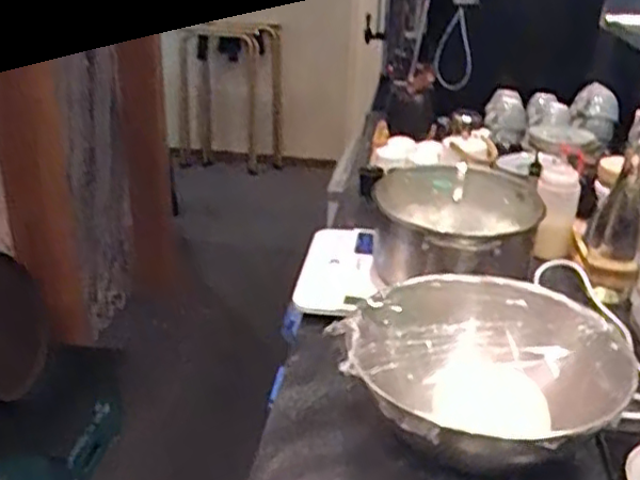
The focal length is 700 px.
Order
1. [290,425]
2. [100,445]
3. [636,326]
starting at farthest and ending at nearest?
[100,445] > [636,326] > [290,425]

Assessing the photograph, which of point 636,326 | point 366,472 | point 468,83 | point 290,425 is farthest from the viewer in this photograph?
point 468,83

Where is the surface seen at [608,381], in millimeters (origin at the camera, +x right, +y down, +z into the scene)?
(326, 160, 771)

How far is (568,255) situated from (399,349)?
563 mm

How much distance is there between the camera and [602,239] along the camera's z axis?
1.051 metres

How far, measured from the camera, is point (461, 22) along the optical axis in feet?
5.796

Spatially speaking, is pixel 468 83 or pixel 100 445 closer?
pixel 468 83

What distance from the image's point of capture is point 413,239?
1030mm

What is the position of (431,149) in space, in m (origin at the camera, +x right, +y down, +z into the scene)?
(0.257, -0.208, 1.596)

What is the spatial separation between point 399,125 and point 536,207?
78.3cm

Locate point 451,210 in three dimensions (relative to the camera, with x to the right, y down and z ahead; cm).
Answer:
(21.2, -4.7, 111.2)

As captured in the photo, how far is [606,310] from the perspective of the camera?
1105mm

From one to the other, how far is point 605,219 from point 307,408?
1.782ft

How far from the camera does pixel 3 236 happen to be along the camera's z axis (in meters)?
1.975

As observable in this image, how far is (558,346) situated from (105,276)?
87.58 inches

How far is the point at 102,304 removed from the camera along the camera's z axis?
2.727 meters

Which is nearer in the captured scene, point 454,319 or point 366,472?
point 366,472

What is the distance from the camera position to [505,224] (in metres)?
1.186

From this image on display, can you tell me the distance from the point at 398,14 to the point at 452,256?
4.741 ft

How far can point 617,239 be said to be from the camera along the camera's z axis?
1.045 metres

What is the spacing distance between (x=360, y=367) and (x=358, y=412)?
134 millimetres

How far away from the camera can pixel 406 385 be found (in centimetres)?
89.0

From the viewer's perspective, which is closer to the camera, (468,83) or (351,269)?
(351,269)
